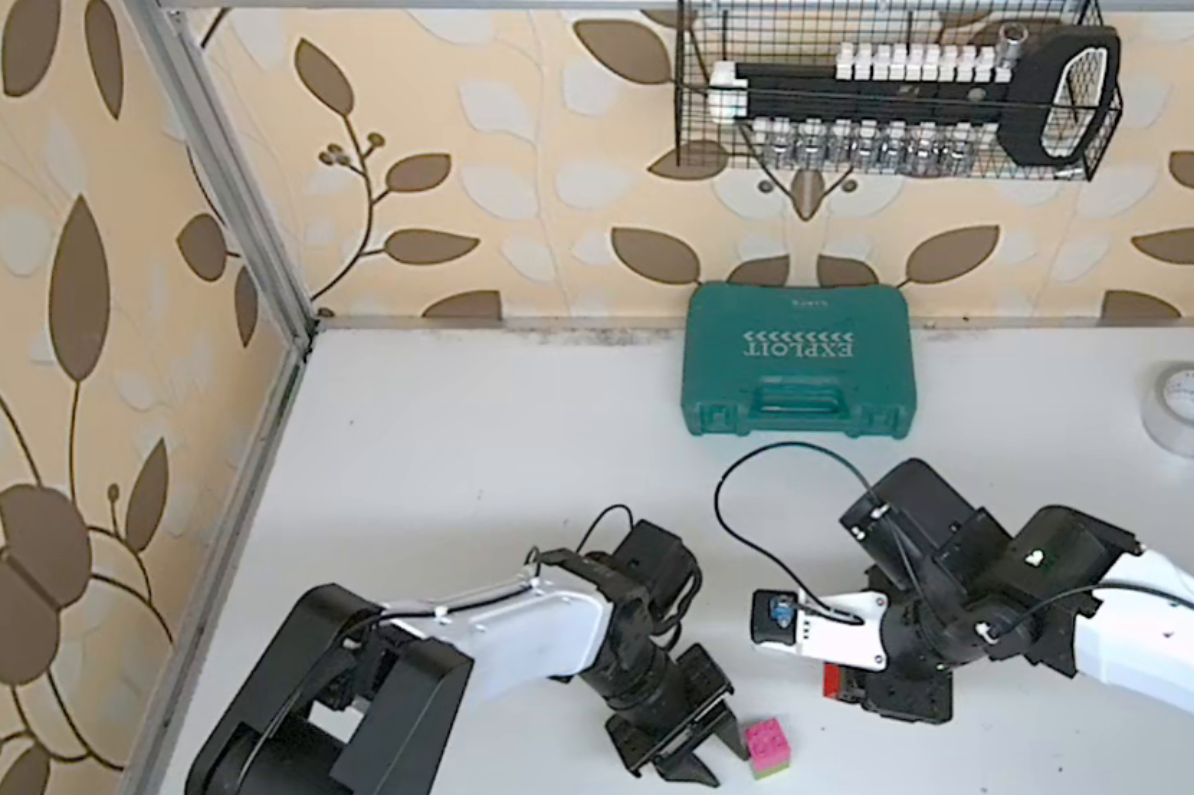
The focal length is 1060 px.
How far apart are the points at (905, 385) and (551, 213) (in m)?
0.423
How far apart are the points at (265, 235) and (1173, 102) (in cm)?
95.3
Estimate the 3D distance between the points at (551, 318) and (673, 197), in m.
0.232
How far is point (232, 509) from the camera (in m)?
1.136
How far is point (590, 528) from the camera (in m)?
0.823
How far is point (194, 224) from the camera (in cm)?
106.1
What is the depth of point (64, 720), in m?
0.865
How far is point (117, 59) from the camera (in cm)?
94.0
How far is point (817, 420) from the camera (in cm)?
111.5
